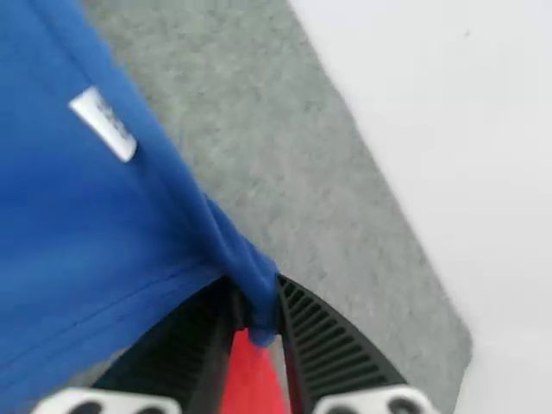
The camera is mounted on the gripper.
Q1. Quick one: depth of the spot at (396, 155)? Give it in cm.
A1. 40.8 cm.

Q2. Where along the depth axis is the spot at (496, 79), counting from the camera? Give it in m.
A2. 0.313 m.

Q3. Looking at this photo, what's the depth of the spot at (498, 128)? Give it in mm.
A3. 339 mm.

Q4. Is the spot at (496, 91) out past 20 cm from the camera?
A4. Yes.

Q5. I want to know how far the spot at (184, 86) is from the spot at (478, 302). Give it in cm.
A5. 43.9 cm.

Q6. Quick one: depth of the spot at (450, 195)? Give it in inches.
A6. 16.1 in.

